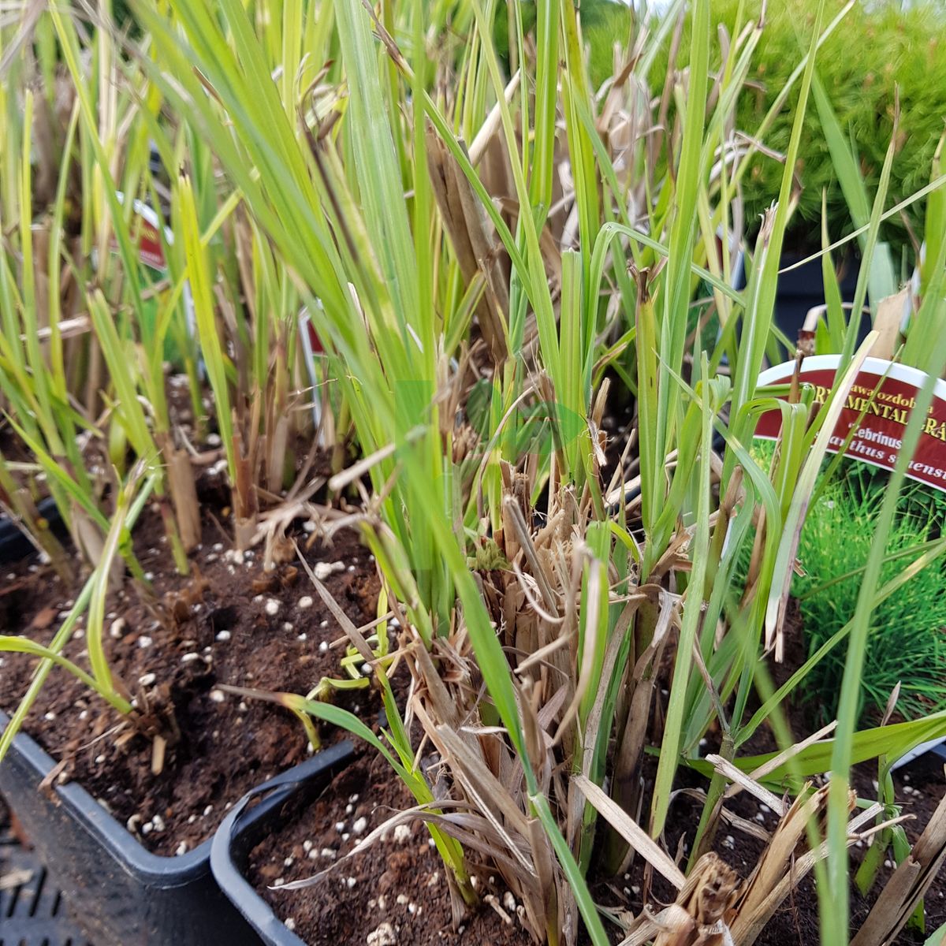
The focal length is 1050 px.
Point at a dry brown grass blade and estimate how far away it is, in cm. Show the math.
Position in the image: (470, 240)
Edges: (429, 124), (504, 359)
Size in pixels = √((504 - 429)² + (359 - 124)²) = 247 px
Real size ≈ 13.0 cm
Distance = focal length × real size / size in pixels = 1050 × 13.0 / 247 = 55.3 cm
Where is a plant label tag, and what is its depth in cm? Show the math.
Position in the image: (146, 235)
Edges: (120, 191), (162, 271)
Size in pixels = √((162 - 120)² + (271 - 191)²) = 90 px
Real size ≈ 6.7 cm
Distance = focal length × real size / size in pixels = 1050 × 6.7 / 90 = 78.2 cm
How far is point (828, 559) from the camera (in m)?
0.607
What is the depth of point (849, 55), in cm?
85.3
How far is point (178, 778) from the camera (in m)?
0.616
